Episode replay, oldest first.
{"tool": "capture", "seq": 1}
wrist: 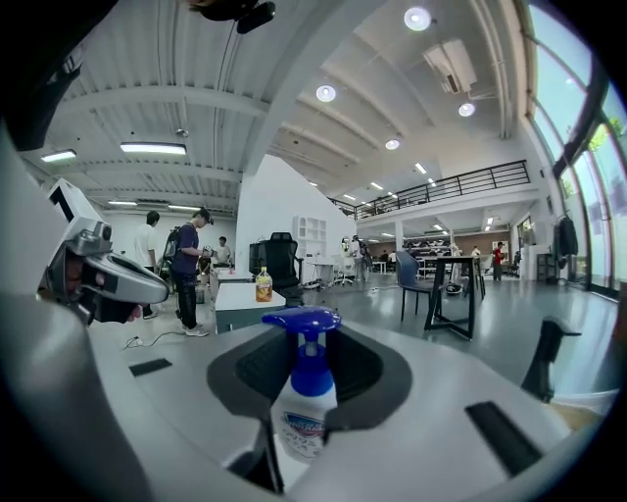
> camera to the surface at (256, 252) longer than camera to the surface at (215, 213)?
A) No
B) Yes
A
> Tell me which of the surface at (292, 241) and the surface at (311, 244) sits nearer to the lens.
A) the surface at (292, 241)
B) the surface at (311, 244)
A
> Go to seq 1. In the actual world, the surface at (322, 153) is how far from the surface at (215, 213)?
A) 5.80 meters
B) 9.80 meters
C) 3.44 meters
A
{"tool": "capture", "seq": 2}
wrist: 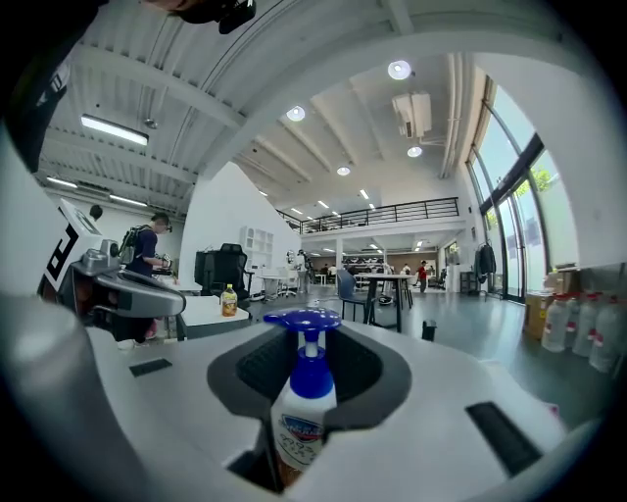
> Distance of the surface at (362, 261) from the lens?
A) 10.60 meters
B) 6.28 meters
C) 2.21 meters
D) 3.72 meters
B
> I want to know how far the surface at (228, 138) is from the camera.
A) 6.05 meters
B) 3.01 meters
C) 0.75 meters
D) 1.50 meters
D
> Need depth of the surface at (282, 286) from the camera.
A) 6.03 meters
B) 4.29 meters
B
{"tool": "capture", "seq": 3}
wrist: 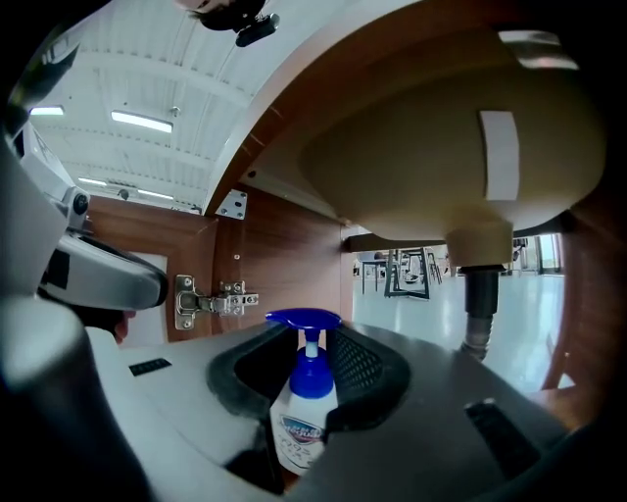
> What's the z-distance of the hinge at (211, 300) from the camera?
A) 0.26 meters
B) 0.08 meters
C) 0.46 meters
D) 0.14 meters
D
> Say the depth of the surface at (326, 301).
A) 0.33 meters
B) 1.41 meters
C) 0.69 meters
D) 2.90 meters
A
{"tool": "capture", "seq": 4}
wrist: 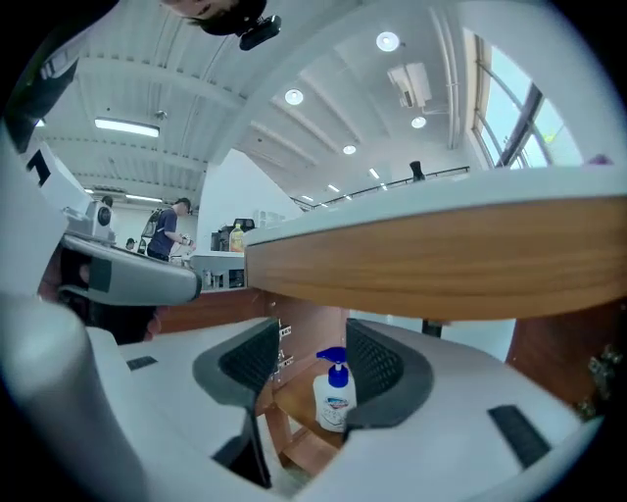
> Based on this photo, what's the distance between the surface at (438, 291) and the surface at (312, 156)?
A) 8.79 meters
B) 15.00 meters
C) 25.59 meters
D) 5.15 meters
A
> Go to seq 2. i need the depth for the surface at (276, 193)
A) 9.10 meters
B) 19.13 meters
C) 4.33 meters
A
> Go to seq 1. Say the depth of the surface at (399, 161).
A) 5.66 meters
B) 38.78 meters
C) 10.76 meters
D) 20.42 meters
A
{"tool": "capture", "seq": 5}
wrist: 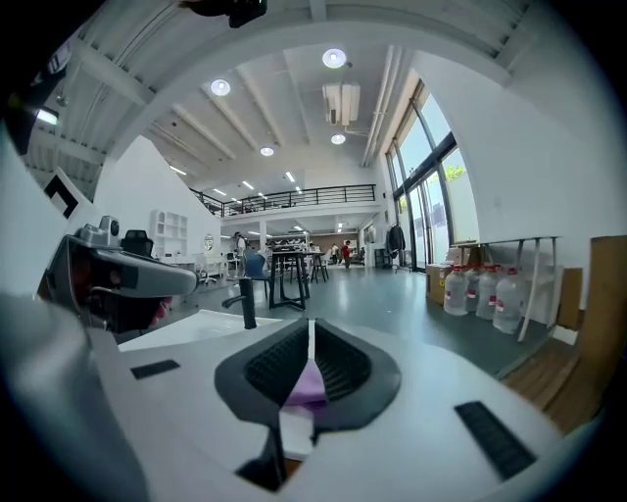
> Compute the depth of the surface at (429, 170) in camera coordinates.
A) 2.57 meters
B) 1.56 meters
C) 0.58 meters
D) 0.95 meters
A
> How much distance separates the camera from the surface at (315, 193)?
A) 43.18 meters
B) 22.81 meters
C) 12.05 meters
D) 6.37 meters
D
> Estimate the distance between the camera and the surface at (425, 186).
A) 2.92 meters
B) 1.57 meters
A
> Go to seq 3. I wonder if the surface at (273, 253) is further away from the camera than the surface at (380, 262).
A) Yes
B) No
B
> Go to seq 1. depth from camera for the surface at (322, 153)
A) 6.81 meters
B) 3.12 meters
A
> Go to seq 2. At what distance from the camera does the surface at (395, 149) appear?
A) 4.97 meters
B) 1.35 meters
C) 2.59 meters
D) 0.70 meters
A
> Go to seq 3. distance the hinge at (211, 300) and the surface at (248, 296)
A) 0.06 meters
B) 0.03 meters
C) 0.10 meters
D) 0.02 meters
A
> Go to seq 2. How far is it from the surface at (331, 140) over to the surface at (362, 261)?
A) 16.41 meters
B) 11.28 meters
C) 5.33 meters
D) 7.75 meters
C
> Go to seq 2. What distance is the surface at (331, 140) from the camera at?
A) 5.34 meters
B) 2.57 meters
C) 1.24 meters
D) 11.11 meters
A
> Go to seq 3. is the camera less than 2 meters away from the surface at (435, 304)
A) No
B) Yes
B
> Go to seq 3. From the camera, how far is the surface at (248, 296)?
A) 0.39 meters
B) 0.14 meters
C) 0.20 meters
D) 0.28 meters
C
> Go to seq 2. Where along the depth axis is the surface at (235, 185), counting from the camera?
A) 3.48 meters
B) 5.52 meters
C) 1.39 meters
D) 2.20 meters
A
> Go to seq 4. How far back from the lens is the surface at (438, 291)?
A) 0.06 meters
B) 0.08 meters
B
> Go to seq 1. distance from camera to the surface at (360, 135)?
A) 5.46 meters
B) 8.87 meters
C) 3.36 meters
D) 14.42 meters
A
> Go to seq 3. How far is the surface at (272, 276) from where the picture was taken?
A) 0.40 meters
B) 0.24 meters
B
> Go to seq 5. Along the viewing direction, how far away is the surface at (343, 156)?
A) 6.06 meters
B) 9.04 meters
A
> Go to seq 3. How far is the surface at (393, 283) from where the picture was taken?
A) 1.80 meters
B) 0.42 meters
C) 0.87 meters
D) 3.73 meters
A
